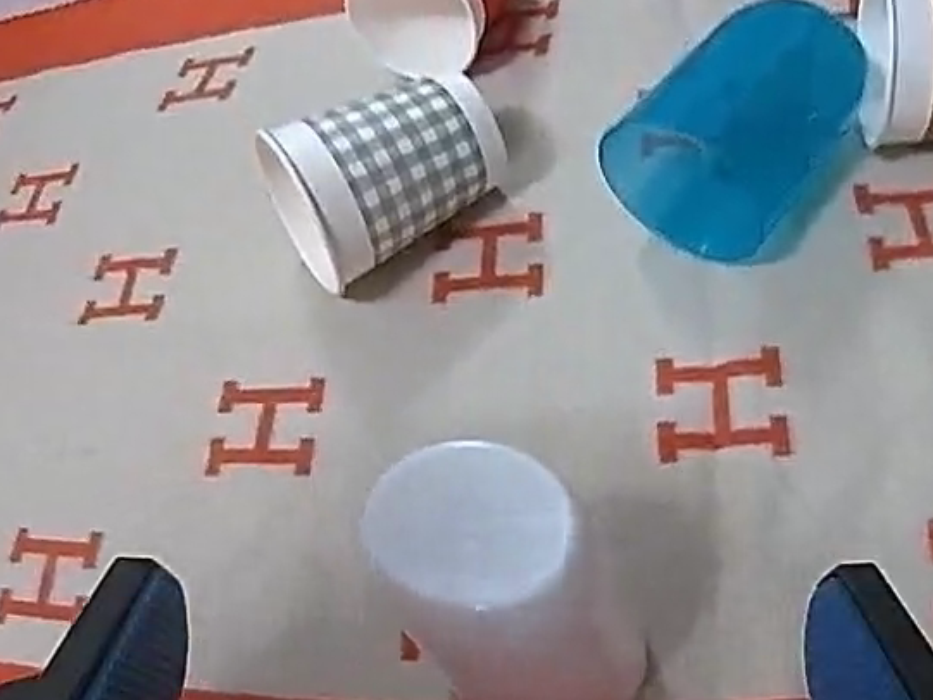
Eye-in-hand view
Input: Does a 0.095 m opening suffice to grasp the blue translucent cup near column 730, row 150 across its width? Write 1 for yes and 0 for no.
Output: 1
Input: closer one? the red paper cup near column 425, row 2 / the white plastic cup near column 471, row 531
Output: The white plastic cup
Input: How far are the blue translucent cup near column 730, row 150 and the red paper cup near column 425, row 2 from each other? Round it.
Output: 20 cm
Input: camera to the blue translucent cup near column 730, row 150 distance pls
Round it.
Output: 37 cm
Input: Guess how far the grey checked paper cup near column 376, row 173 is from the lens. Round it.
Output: 41 cm
